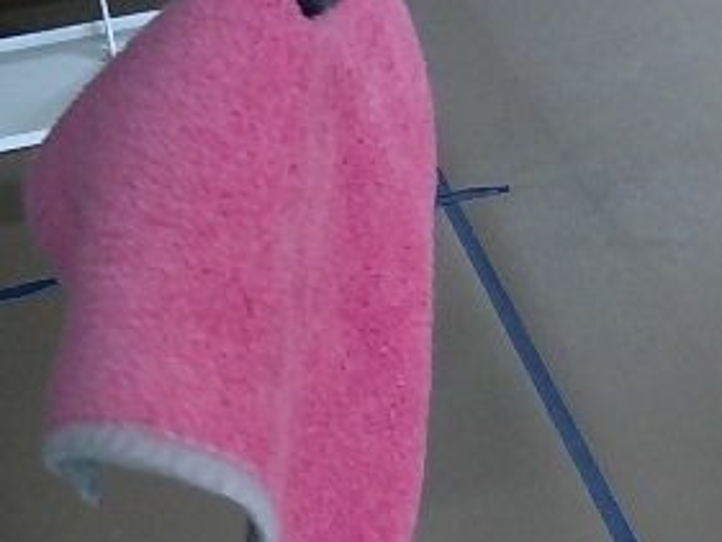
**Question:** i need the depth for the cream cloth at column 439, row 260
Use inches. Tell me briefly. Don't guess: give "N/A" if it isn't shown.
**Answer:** N/A

